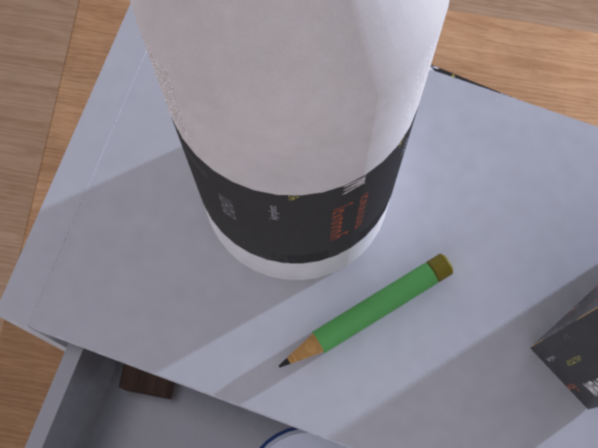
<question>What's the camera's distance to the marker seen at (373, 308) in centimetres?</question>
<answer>49.2 cm</answer>
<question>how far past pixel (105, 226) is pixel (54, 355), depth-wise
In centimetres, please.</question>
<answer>56.0 cm</answer>
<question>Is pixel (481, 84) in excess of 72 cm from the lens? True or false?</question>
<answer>true</answer>
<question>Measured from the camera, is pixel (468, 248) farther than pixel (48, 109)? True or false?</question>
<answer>false</answer>
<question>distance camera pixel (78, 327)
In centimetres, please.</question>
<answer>50.2 cm</answer>
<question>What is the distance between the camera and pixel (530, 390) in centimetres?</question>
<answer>49.4 cm</answer>
